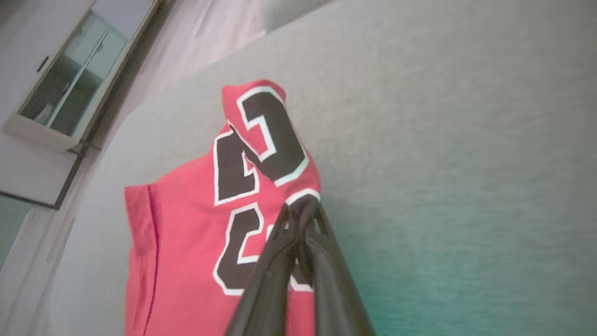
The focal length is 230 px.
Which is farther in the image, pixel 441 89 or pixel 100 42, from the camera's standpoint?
pixel 100 42

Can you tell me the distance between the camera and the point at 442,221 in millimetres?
124

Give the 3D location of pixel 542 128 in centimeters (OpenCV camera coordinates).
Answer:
(12.9, -3.1, 11.5)

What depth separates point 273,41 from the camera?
0.302 meters

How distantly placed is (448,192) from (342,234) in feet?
0.217

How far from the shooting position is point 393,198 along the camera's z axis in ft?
0.461

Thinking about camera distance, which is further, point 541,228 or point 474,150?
point 474,150

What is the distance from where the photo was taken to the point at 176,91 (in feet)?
1.334

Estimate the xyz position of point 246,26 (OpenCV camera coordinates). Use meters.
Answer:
(-0.281, -0.865, 1.228)

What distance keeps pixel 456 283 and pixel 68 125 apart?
230.6 cm

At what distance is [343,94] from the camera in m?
0.189

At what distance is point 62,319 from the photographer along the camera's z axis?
34.2 cm

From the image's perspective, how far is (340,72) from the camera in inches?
7.93

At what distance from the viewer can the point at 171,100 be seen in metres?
0.396

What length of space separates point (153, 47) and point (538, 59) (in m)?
2.676

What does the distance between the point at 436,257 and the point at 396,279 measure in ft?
0.081
